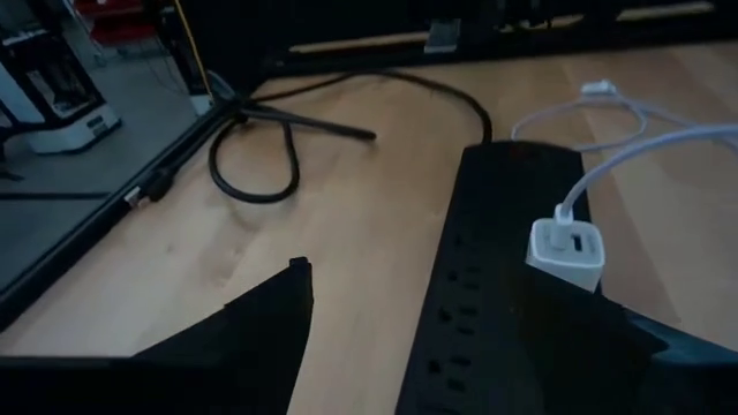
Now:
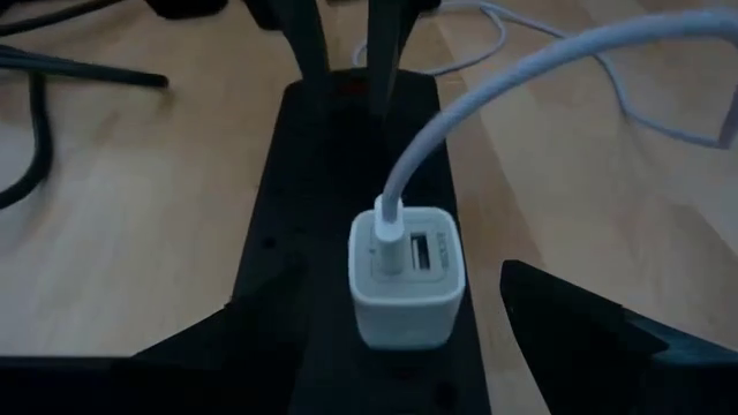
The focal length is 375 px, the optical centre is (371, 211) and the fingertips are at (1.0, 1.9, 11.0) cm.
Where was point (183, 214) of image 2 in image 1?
[386, 223]
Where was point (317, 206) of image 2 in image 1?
[491, 226]
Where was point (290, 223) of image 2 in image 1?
[472, 233]
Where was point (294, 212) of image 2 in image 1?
[475, 227]
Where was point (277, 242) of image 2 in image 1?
[463, 243]
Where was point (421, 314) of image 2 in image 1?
[576, 272]
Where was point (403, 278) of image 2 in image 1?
[565, 253]
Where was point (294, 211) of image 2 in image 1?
[475, 226]
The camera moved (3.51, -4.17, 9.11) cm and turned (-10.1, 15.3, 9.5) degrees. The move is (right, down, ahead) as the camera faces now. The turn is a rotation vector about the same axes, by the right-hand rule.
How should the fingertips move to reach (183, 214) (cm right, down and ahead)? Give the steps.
In image 1: (386, 223)
Lens distortion: small
Without the rotation = (386, 223) rotated by (10.1, -15.3, -9.5) degrees = (280, 162)
Parallax in x = 280 - 183 = 97 px
Pixels from centre = 280 - 371 = -91 px
Depth = (focal length · move right - pixels from centre · move ahead) / parallax = (375 · 3.51 - (-91) · 9.11) / 97 = (1316.25 - (-829.01)) / 97 = 2145.26 / 97 = 22.1 cm
Right of the camera = (x - centre x) · depth / focal length = (183 - 371) · 22.1 / 375 = -11.1 cm
Down from the camera = (y - centre y) · depth / focal length = (214 - 211) · 22.1 / 375 = 0.2 cm
From the fingertips = (right, down, depth) - fingertips = (-11.1, 0.2, 22.1) - (1.0, 1.9, 11.0) = (-12.1, -1.7, 11.1) cm
Between the fingers? no
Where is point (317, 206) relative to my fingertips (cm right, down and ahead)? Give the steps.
In image 1: (491, 226)
Lens distortion: small
Without the rotation = (491, 226) rotated by (10.1, -15.3, -9.5) degrees = (383, 149)
Parallax in x = 383 - 317 = 66 px
Pixels from centre = 383 - 371 = 12 px
Depth = (focal length · move right - pixels from centre · move ahead) / parallax = (375 · 3.51 - 12 · 9.11) / 66 = (1316.25 - 109.32) / 66 = 1206.93 / 66 = 18.3 cm
Right of the camera = (x - centre x) · depth / focal length = (317 - 371) · 18.3 / 375 = -2.6 cm
Down from the camera = (y - centre y) · depth / focal length = (206 - 211) · 18.3 / 375 = -0.2 cm
From the fingertips = (right, down, depth) - fingertips = (-2.6, -0.2, 18.3) - (1.0, 1.9, 11.0) = (-3.6, -2.1, 7.3) cm
Between the fingers? no
